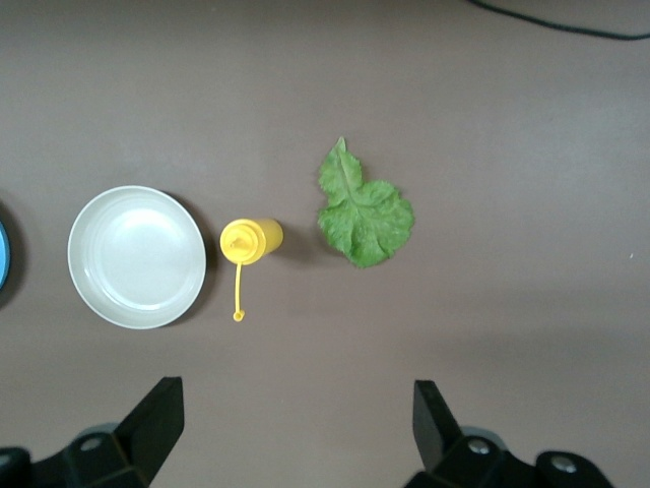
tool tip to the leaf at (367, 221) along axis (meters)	0.37
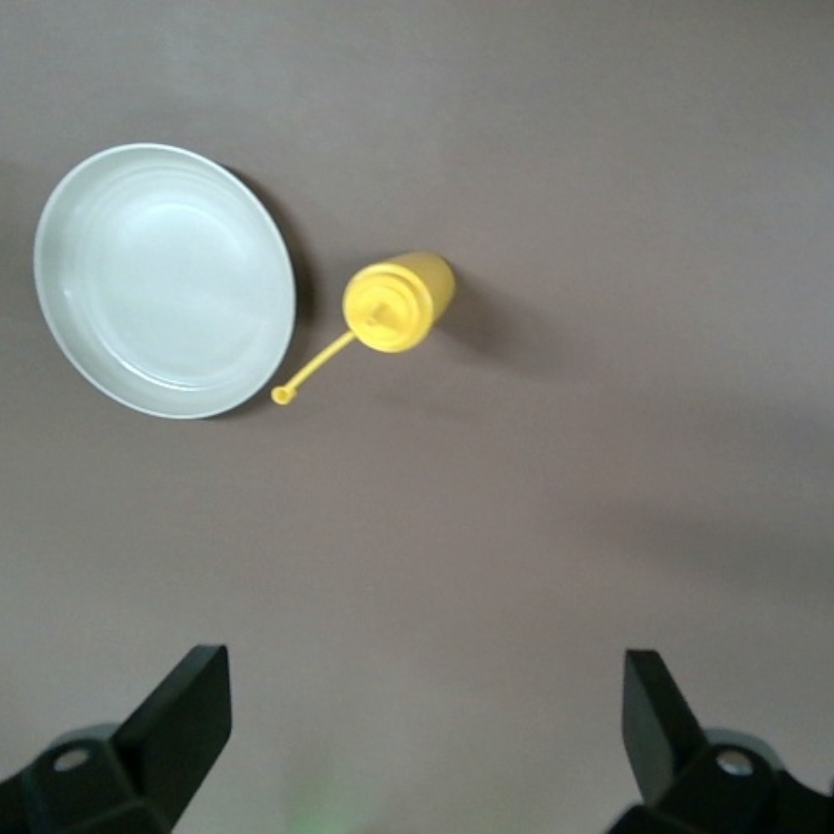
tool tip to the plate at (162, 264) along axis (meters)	0.36
